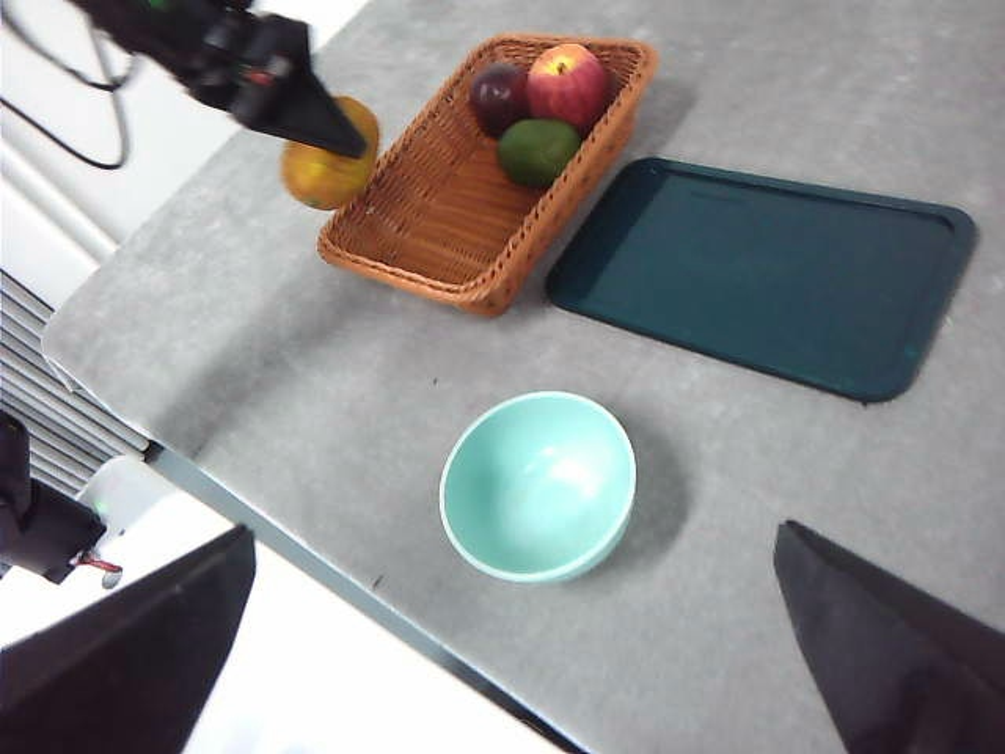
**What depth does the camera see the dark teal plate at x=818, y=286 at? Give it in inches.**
19.0 in.

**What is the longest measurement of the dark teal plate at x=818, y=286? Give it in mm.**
265 mm.

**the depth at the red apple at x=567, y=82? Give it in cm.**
58.2 cm.

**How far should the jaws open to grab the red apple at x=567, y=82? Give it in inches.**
2.7 in.

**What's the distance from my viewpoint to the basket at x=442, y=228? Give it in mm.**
631 mm.

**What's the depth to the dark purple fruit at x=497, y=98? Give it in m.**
0.620 m.

